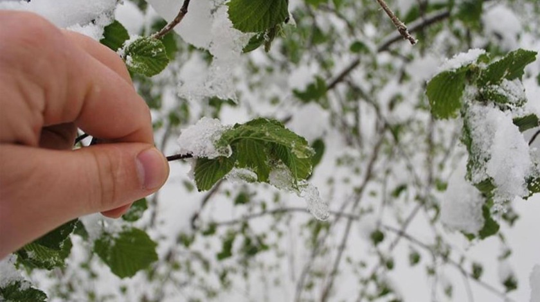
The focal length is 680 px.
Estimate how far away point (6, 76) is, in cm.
21.8
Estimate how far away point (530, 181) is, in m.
0.31
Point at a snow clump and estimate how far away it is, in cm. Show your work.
Position in the image: (499, 153)
Edges: (482, 105), (513, 198)
Size in the image = sqrt((513 - 482)^2 + (198 - 105)^2) = 98 px
Physical size ≈ 4.5 cm
Distance = focal length * physical size / size in the image = 680 * 4.5 / 98 = 31.2 cm
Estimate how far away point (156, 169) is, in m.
0.25
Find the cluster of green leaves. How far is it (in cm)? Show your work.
Position in the image: (256, 153)
Edges: (196, 163), (308, 145)
Size in the image = sqrt((308 - 196)^2 + (163 - 145)^2) = 113 px
Physical size ≈ 4.7 cm
Distance = focal length * physical size / size in the image = 680 * 4.7 / 113 = 28.3 cm
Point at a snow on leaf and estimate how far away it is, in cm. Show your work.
Position in the image: (462, 204)
Edges: (458, 168), (467, 233)
Size in the image = sqrt((467 - 458)^2 + (233 - 168)^2) = 66 px
Physical size ≈ 3.8 cm
Distance = focal length * physical size / size in the image = 680 * 3.8 / 66 = 39.2 cm
